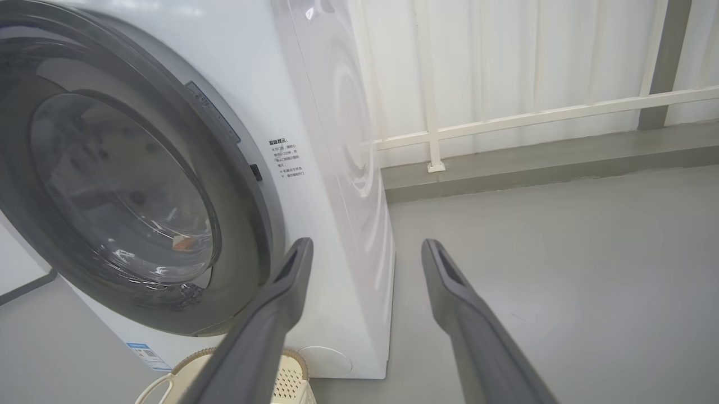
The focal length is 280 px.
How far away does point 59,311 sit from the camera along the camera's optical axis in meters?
1.02

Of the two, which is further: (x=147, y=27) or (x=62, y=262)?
(x=62, y=262)

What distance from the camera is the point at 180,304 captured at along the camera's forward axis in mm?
430

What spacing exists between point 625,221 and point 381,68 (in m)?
0.90

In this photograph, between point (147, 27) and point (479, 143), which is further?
point (479, 143)

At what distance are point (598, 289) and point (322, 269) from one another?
0.62 m

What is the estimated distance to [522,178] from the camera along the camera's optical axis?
98.5cm

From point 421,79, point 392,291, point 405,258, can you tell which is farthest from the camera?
point 421,79

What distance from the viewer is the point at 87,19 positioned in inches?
9.16

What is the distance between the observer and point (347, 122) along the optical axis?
448mm

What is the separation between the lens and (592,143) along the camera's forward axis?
1.00 meters

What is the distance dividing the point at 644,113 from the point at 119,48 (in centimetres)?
153.1

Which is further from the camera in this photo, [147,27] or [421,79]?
[421,79]

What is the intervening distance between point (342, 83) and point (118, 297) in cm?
51.6

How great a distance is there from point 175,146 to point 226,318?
0.811 ft

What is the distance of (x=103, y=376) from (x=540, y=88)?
1608mm

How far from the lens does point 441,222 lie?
932 millimetres

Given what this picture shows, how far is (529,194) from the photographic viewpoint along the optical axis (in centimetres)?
94.9

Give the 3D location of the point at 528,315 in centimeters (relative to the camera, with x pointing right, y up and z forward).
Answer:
(37.2, -23.9, 56.7)

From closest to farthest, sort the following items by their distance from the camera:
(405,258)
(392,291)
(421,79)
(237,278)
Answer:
1. (237,278)
2. (392,291)
3. (405,258)
4. (421,79)

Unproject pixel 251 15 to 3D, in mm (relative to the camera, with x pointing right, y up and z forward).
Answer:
(-92, 170, 244)

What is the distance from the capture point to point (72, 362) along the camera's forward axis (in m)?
0.75

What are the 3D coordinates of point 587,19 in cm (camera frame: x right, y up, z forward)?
(76.1, 59.5, 83.2)
